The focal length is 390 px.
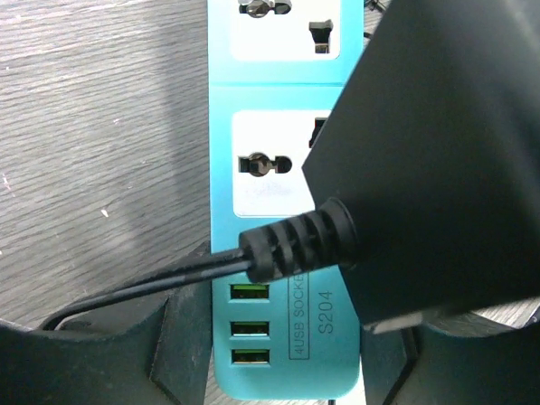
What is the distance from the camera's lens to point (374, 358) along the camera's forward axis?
8.9 cm

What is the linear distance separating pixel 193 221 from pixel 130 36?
81mm

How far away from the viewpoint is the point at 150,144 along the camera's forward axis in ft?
0.526

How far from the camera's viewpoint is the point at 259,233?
0.234 ft

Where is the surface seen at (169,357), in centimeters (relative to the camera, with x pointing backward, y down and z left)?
(-7.9, 3.1, 2.0)

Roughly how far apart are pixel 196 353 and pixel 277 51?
8.9 centimetres

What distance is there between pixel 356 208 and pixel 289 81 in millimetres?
64

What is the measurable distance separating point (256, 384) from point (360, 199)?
80 millimetres

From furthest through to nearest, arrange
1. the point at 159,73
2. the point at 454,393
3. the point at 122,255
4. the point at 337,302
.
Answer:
1. the point at 159,73
2. the point at 122,255
3. the point at 337,302
4. the point at 454,393

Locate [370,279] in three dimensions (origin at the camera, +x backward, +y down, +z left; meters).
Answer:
(-0.068, 0.014, -0.018)

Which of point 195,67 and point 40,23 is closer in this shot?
point 40,23

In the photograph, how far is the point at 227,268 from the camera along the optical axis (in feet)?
0.257

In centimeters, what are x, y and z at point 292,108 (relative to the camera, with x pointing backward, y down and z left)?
(-11.9, -2.8, -0.7)

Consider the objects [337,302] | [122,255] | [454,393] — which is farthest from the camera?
[122,255]

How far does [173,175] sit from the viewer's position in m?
0.162

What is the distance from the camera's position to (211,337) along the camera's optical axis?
0.119 meters

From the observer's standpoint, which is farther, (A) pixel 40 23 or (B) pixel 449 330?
(A) pixel 40 23

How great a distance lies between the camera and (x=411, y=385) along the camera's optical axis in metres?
0.062

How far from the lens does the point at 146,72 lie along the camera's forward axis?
6.52 inches

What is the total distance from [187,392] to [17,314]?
0.075m

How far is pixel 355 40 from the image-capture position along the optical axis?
118 millimetres

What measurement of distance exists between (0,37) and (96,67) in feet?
0.102

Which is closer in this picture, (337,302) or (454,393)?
(454,393)
